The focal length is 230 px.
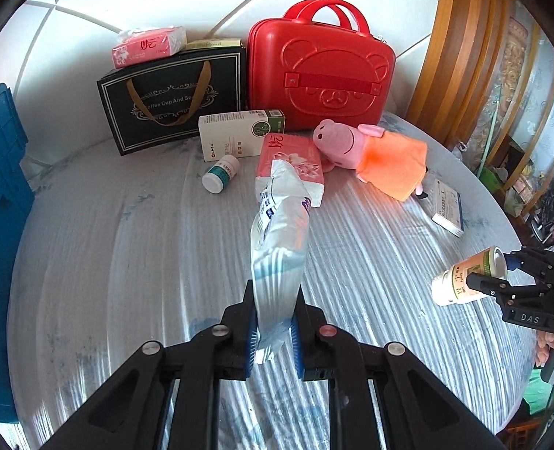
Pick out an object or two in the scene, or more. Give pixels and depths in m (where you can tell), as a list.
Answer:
- black gift bag (173, 100): 0.332 m
- small white bottle (220, 173): 0.306 m
- plush pig (375, 154): 0.300 m
- white-green box (239, 133): 0.340 m
- red case (319, 67): 0.321 m
- pink tissue pack (293, 162)

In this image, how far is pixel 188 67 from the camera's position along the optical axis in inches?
11.59

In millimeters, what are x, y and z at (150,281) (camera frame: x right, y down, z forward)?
(-150, 66, 229)

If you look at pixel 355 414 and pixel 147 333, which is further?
pixel 147 333

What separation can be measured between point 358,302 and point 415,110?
74.2 cm

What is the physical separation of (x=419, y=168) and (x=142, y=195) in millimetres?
431

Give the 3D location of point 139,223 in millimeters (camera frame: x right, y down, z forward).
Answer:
(-196, -4, 278)

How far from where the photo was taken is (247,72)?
1.155 ft

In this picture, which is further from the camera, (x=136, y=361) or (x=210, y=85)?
(x=210, y=85)

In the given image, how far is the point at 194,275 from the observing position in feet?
0.794

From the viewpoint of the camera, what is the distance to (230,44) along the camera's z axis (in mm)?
297

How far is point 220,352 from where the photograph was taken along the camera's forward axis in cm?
6.9

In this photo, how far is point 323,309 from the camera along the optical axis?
0.754 ft

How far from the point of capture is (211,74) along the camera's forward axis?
32.1 centimetres

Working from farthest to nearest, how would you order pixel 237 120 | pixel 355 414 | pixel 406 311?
pixel 237 120
pixel 406 311
pixel 355 414

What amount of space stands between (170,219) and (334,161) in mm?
260

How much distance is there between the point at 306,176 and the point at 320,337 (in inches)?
9.13

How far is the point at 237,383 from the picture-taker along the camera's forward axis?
17.5 centimetres
